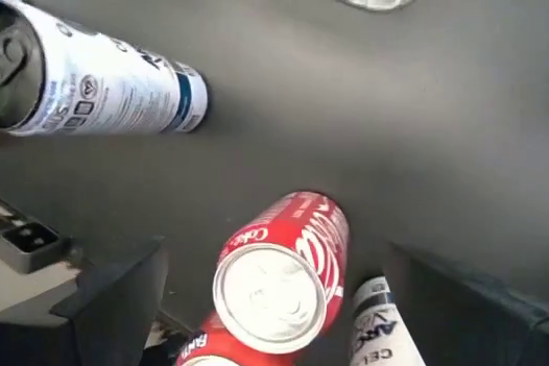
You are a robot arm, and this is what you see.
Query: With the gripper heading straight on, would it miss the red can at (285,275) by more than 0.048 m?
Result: Nope
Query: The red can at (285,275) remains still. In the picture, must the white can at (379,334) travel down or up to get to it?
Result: Up
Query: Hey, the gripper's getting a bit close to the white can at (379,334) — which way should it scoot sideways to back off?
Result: Left
